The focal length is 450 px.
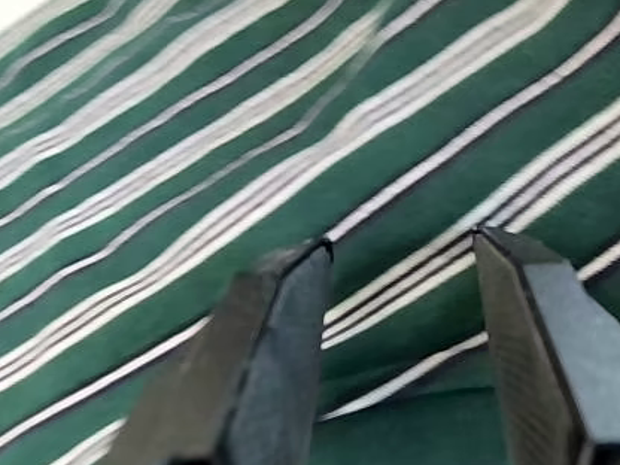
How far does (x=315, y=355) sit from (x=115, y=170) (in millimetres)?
128

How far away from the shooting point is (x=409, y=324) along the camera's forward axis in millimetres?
109

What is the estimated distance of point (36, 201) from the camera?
193 millimetres

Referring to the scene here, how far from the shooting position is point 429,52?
0.408ft

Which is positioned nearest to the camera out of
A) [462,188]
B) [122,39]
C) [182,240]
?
[462,188]

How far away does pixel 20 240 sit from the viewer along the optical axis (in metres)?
0.188

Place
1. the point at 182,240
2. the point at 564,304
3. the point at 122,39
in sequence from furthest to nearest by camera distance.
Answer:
the point at 122,39, the point at 182,240, the point at 564,304

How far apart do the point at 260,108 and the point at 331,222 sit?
6.2 cm

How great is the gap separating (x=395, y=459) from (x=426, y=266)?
0.148ft

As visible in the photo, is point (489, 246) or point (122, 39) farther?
point (122, 39)

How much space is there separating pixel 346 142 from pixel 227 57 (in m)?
0.078

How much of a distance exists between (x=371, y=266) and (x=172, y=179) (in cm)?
8.6

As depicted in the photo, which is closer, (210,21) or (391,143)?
(391,143)

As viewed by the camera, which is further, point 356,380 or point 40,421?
point 40,421

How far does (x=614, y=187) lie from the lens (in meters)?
0.094

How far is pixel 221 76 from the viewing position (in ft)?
0.579

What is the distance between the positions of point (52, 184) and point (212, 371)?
0.531ft

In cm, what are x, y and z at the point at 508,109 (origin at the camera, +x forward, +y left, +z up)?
(11.1, -5.2, 3.2)

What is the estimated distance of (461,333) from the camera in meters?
0.103

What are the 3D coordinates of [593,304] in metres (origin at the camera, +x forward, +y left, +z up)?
(0.062, -0.042, -0.011)

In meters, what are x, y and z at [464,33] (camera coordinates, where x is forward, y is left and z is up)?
(0.122, -0.044, 0.057)

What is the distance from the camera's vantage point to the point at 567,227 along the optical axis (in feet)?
0.320

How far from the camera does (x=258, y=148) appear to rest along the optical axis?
0.154 m
